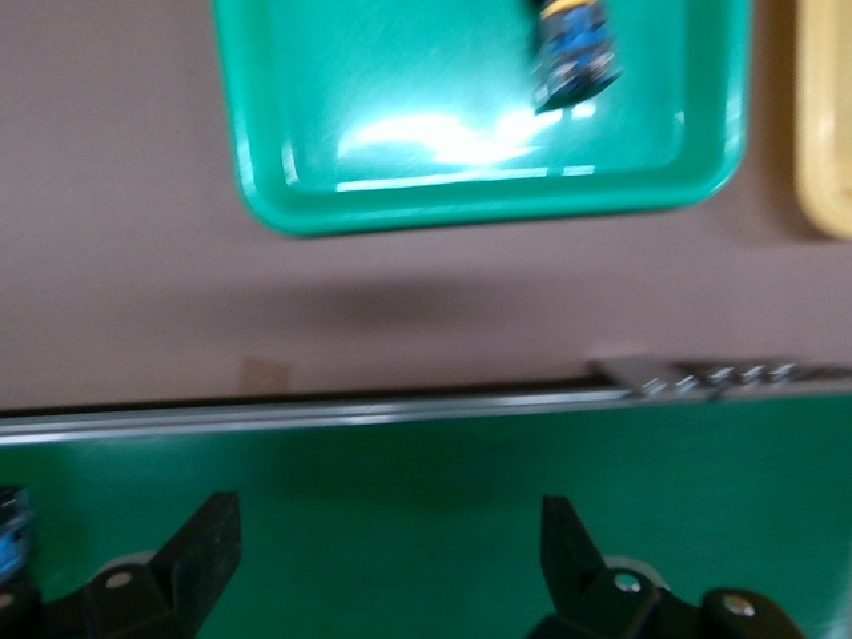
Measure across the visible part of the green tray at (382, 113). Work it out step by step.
Real size ≈ 25.3 cm
Opposite edges: (230, 117), (746, 117)
Apparent size = 746 - 230 = 516 px
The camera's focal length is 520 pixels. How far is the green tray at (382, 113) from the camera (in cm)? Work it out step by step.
Depth = focal length × real size / apparent size = 520 × 25.3 / 516 = 25.5 cm
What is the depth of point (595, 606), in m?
0.098
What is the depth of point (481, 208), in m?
0.261
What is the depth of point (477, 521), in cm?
24.5
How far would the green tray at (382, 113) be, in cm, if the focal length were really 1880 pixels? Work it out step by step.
Depth = focal length × real size / apparent size = 1880 × 25.3 / 516 = 92.2 cm
